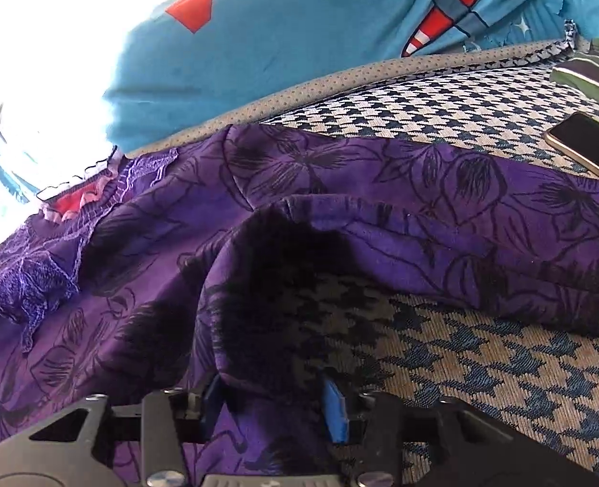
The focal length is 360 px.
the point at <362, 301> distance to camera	0.18 metres
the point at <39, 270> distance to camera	0.23 metres
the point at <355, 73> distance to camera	0.36 metres
